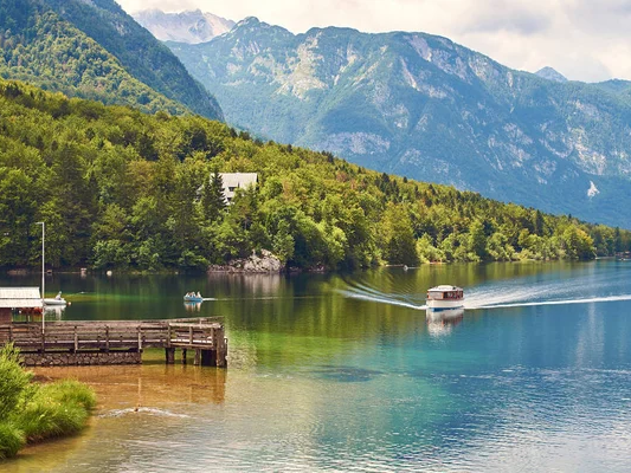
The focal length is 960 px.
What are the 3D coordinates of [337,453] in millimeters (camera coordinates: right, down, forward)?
(1176, 11356, 50336)

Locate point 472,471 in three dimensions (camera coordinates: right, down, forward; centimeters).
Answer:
(784, 1170, 4791)

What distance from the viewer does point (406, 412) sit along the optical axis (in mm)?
59956

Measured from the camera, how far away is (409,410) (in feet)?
198

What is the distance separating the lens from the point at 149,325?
7298cm

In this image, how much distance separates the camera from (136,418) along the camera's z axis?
55.7 m

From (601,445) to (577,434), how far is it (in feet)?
8.01

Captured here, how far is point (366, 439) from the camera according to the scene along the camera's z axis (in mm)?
53135

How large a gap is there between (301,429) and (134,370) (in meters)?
19.4

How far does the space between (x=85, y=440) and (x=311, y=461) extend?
39.2 ft

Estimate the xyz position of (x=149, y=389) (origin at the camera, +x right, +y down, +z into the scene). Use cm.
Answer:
(-1093, 1011, 6362)

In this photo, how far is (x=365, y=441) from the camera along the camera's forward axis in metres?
52.7

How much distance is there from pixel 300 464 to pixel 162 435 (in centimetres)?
839

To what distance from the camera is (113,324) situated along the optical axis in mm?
73438

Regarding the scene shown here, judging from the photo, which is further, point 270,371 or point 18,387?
point 270,371

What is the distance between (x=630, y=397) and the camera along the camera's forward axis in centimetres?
6695

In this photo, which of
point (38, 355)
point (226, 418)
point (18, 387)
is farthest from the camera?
point (38, 355)

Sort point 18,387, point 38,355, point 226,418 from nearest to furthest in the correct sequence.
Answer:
point 18,387, point 226,418, point 38,355

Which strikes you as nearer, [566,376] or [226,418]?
[226,418]

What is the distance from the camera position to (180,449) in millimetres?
49619

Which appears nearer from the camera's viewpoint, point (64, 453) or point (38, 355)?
point (64, 453)

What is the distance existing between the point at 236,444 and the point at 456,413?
16.0 metres

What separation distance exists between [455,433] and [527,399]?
1255 centimetres
